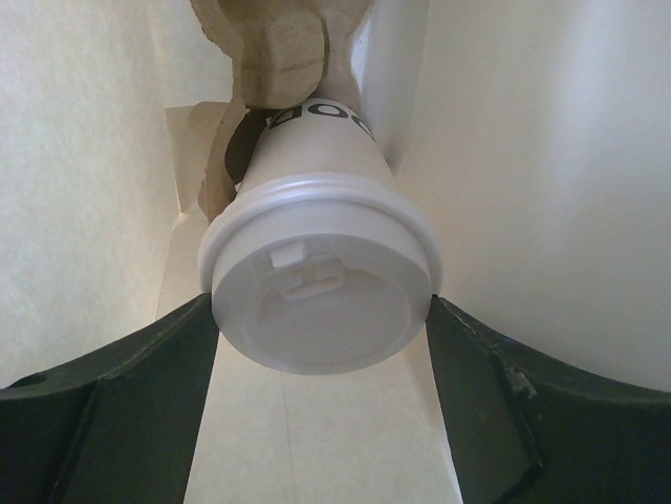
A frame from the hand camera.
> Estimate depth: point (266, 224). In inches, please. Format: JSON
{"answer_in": 4.8}
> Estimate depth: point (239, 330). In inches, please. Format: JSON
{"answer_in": 5.3}
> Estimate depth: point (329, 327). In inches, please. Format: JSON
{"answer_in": 5.5}
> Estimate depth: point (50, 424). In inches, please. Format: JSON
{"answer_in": 2.3}
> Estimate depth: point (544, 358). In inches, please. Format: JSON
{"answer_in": 3.5}
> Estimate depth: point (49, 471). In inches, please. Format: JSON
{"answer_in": 2.4}
